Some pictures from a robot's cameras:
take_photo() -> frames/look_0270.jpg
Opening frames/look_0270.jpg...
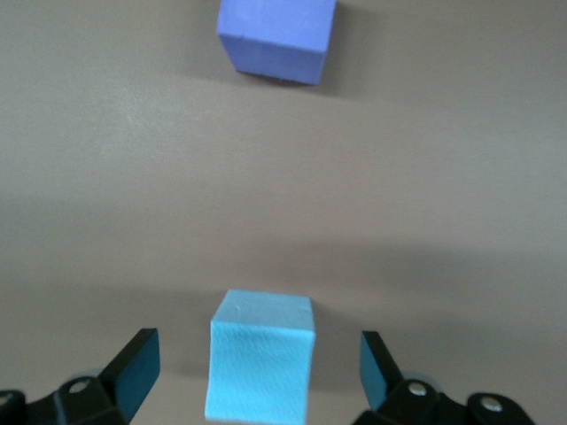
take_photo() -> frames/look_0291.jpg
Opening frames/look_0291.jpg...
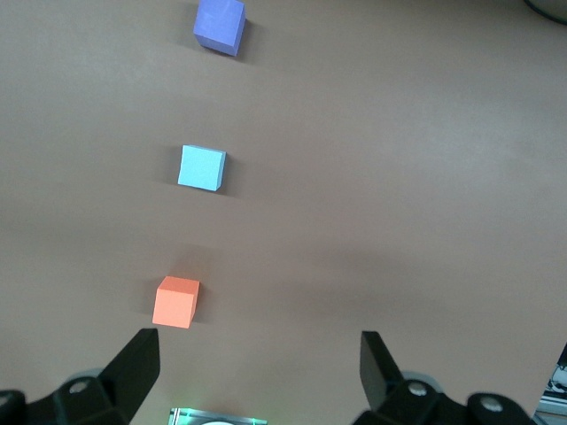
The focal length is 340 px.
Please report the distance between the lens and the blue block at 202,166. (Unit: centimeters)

around 51.5 cm

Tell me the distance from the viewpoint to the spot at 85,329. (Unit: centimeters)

around 62.0 cm

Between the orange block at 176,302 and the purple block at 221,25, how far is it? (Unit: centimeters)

around 43.0 cm

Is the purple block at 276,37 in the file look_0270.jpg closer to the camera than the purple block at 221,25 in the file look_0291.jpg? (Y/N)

Y

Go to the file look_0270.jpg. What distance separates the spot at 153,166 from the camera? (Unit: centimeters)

around 24.4 cm

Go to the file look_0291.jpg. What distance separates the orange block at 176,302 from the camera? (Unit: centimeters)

around 56.2 cm

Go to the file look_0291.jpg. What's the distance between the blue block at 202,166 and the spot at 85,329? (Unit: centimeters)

around 38.5 cm

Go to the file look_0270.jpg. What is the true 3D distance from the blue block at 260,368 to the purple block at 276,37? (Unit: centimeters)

around 18.2 cm

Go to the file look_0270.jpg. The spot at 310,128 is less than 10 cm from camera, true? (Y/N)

N

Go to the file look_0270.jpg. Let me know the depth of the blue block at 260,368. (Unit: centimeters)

around 19.4 cm

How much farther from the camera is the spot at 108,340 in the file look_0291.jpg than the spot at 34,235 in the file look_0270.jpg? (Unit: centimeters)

37.9 cm

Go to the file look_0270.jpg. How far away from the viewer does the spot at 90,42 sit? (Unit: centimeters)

around 23.6 cm

